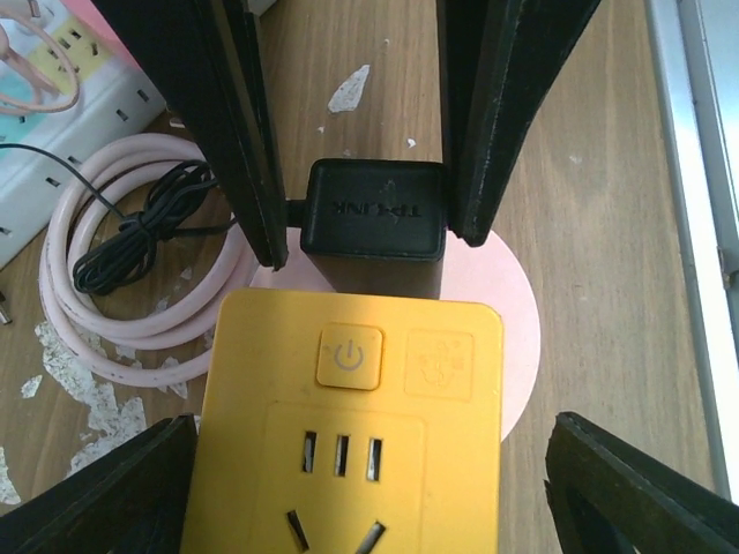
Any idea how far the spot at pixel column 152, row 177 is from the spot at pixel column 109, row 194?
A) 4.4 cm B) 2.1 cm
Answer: B)
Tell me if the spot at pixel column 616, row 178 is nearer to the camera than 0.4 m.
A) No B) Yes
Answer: B)
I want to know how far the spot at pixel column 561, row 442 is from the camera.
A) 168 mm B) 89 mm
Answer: B)
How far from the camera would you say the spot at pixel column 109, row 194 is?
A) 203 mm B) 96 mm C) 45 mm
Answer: A)
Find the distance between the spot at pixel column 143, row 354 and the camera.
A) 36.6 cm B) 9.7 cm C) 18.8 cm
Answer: C)
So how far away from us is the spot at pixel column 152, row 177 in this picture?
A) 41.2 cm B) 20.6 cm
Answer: B)
